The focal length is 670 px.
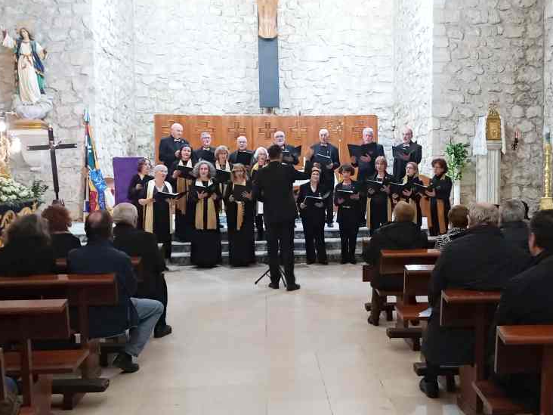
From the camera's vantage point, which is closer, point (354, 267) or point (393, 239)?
point (393, 239)

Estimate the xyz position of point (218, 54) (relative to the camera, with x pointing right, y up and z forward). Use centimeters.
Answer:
(-116, 311, 1369)

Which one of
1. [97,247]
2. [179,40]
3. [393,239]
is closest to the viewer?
[97,247]

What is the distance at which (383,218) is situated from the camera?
8.97 metres

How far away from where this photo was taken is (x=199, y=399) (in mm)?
3920

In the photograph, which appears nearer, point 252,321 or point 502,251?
point 502,251

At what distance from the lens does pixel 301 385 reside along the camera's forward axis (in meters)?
4.10

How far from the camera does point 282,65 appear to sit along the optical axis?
45.0ft

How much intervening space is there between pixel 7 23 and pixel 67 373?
338 inches

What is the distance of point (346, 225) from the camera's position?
342 inches

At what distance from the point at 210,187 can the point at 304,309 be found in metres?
3.01

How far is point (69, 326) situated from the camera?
3513mm

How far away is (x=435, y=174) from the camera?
8784 mm

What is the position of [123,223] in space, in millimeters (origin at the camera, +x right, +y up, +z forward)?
(-1149, -120, 5166)

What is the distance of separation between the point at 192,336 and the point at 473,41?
783 cm

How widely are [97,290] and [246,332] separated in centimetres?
162

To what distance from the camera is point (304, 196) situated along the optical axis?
8905 millimetres

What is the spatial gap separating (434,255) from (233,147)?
843cm

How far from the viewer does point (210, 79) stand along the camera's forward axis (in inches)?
539

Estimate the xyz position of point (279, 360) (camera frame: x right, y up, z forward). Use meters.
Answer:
(0.02, -1.05, 4.60)

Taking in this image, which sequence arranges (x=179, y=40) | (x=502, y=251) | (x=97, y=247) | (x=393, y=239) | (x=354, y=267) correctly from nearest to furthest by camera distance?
(x=502, y=251) → (x=97, y=247) → (x=393, y=239) → (x=354, y=267) → (x=179, y=40)

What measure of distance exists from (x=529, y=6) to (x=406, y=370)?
858 centimetres

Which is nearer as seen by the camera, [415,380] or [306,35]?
[415,380]
